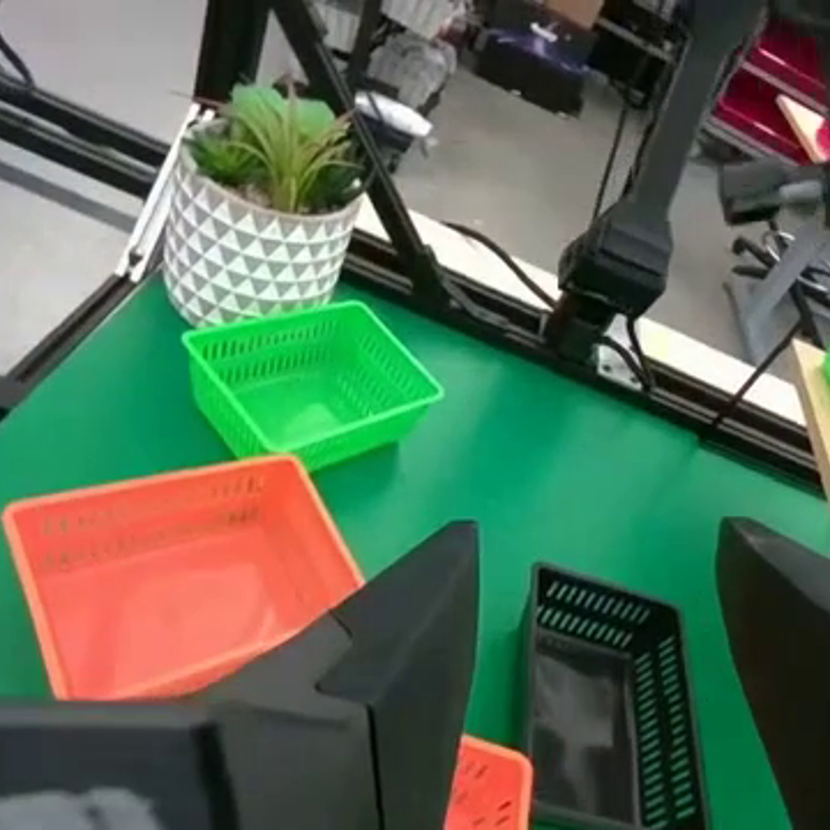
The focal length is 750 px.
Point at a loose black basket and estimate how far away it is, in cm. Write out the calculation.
Location: (602, 672)
Opposite edges: (526, 696), (692, 696)
Apparent span = 692 - 526 = 166 px
True span: about 10.2 cm
Distance = focal length * true span / apparent span = 750 * 10.2 / 166 = 46.1 cm
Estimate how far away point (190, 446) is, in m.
0.490
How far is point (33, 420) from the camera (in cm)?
45.2
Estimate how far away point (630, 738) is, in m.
0.471
